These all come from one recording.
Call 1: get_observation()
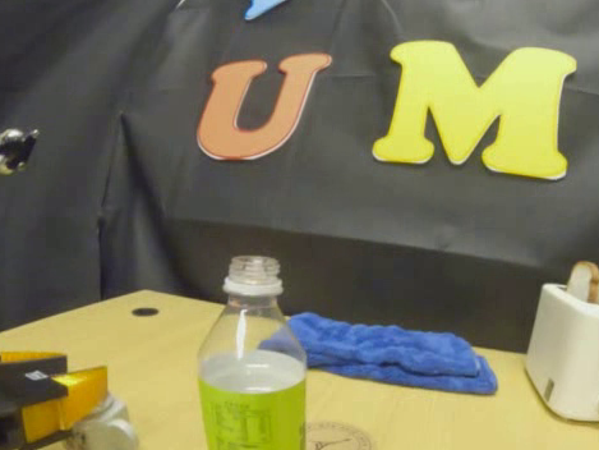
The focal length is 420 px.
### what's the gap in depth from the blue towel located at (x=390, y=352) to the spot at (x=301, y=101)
39.9 cm

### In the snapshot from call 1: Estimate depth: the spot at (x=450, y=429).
37.1 cm

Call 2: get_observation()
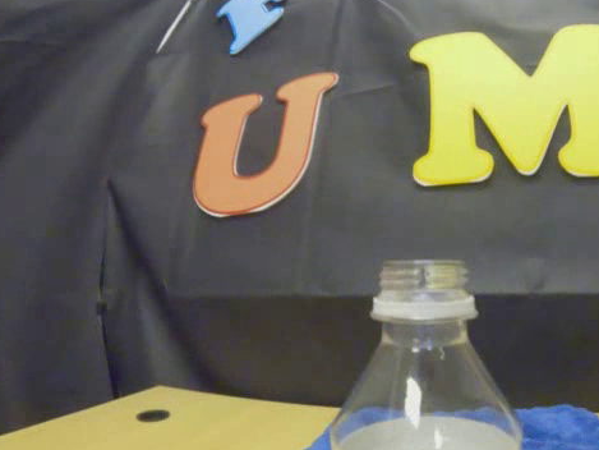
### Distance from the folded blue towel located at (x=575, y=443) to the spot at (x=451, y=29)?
75.9 cm

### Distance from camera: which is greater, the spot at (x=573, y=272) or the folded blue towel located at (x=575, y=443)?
the spot at (x=573, y=272)

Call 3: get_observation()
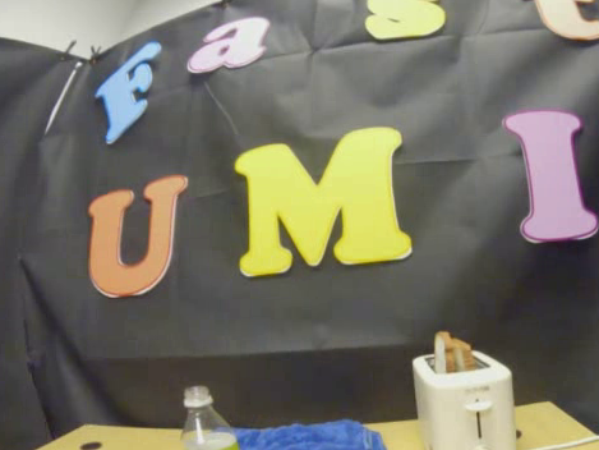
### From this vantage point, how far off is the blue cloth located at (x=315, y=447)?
57.6 cm

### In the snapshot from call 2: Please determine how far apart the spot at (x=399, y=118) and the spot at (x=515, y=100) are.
19.4 cm

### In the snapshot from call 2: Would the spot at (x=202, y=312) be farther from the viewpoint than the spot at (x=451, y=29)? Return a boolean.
true

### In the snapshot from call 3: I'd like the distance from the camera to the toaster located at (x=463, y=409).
44.4 cm

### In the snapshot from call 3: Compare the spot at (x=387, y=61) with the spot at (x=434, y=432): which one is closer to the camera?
the spot at (x=434, y=432)

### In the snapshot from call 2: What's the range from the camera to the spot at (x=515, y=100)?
54.3 cm

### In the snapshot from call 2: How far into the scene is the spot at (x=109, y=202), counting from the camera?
112.1 cm

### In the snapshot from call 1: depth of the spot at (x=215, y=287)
101.9 cm

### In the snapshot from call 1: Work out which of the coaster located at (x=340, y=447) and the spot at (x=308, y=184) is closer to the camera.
the coaster located at (x=340, y=447)

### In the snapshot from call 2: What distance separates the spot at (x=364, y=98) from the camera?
72.0 cm

